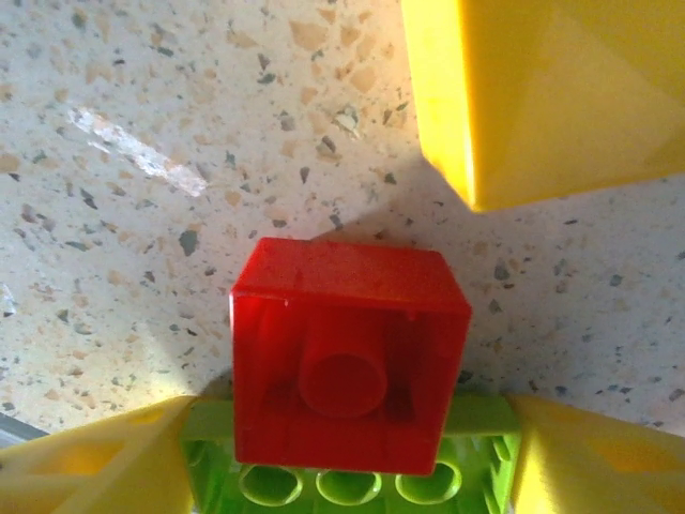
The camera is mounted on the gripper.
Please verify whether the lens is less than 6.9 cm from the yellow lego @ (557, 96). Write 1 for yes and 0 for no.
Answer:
1
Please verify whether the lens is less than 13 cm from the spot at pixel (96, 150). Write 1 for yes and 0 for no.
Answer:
1
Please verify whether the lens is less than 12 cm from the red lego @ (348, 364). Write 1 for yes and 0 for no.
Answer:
1
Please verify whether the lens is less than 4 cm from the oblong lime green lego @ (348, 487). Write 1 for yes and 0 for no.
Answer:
0
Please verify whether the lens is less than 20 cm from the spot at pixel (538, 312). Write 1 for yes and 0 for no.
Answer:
1
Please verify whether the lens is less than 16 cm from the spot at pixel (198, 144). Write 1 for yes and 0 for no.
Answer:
1
